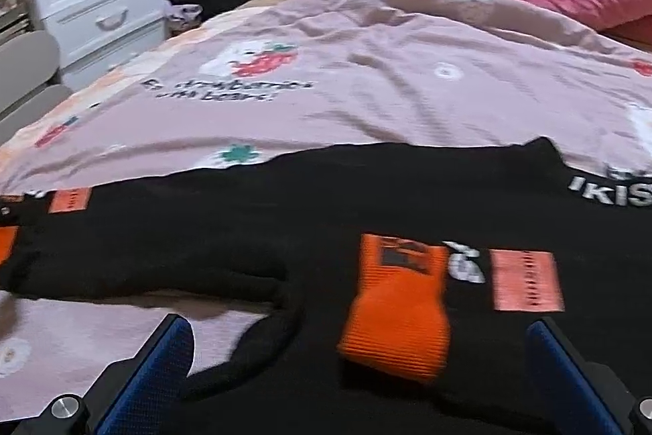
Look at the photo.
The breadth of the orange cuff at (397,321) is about 4.8 centimetres.
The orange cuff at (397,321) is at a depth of 19.6 centimetres.
